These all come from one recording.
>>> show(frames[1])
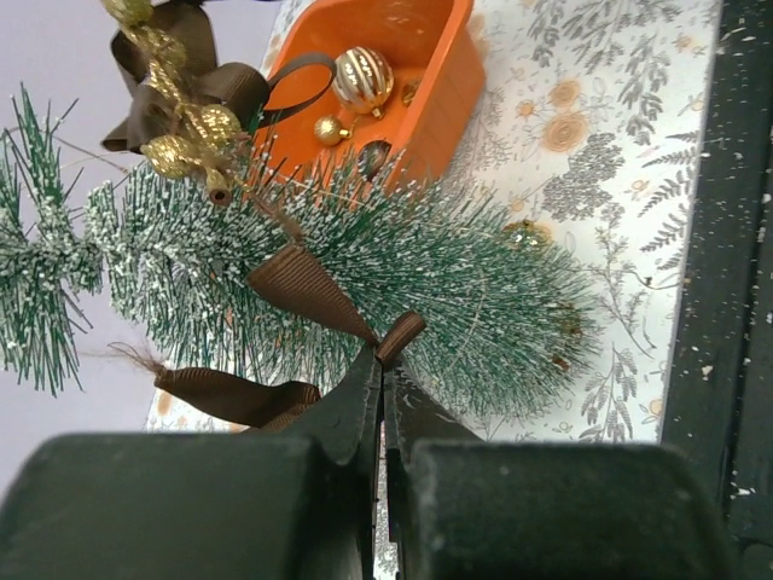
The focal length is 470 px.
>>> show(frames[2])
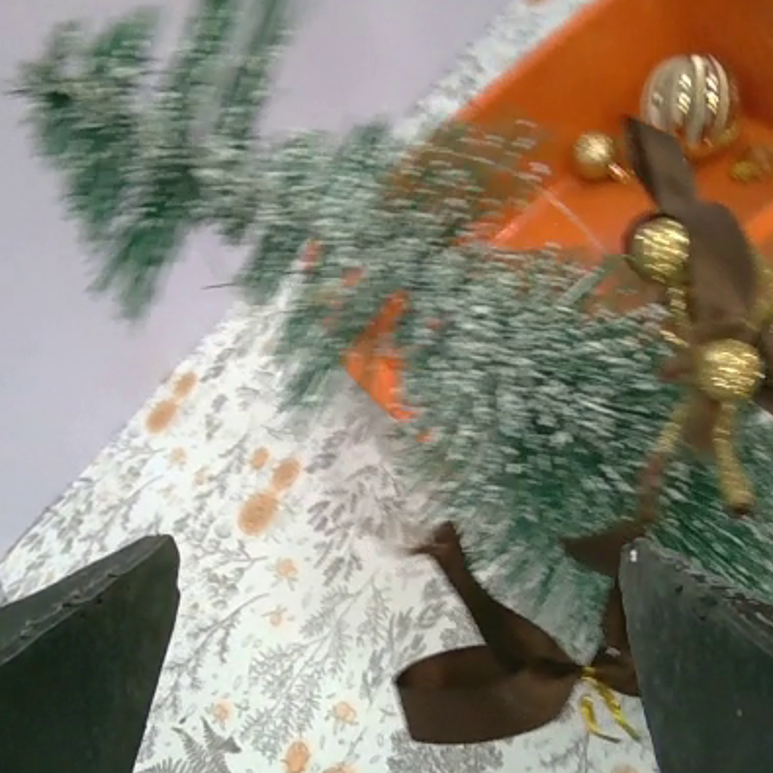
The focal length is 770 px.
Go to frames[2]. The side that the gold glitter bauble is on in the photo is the right.
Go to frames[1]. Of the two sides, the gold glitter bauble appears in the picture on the left.
